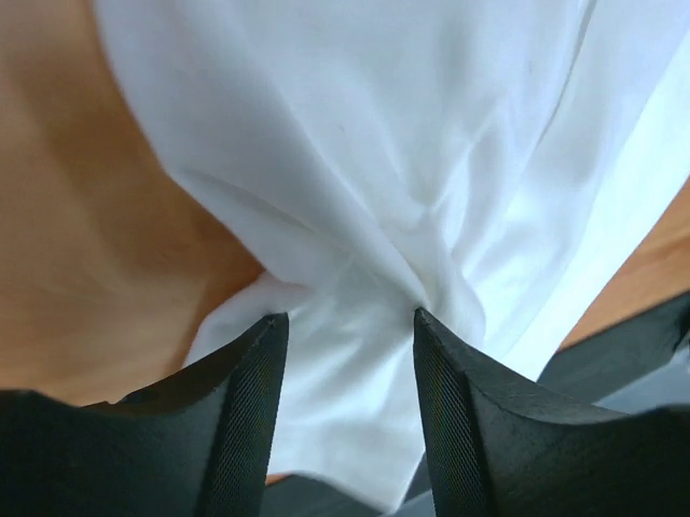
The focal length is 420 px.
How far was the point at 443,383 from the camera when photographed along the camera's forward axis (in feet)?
0.320

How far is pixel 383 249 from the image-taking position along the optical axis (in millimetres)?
143

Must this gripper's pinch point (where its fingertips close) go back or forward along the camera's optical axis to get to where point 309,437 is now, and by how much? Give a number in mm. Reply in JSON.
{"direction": "forward", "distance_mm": 55}

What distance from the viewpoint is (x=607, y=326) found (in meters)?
0.293

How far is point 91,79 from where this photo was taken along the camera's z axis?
88mm

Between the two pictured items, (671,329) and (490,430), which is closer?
(490,430)

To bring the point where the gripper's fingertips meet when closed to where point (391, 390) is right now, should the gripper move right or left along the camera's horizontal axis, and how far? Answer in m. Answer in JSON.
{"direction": "right", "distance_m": 0.020}

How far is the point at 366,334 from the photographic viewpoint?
0.562 feet

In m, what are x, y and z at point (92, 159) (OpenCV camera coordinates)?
(-0.061, -0.024, 0.097)

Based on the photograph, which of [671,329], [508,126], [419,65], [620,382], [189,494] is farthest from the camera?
[620,382]

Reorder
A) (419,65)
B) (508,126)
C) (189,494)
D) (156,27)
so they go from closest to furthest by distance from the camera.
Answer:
(189,494)
(156,27)
(419,65)
(508,126)

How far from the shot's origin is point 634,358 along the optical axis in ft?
1.156

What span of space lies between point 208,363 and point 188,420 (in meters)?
0.035

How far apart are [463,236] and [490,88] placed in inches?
2.21

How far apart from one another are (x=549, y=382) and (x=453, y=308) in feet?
0.586

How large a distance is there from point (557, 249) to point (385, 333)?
0.307 feet

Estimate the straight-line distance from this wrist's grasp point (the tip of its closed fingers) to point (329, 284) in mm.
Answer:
14

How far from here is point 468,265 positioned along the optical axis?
0.579 feet

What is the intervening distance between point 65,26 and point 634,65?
176 millimetres

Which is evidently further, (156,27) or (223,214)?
(223,214)

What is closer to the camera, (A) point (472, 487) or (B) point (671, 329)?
(A) point (472, 487)

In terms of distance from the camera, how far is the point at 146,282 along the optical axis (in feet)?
0.403

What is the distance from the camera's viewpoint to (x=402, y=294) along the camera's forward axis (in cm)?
16.0

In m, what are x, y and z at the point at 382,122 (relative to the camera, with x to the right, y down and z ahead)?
(0.009, -0.041, 0.124)

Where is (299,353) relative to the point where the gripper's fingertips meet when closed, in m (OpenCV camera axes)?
(-0.020, 0.016, 0.016)

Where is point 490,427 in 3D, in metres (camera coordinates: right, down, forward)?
(0.022, 0.026, 0.066)

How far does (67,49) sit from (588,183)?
18.3cm
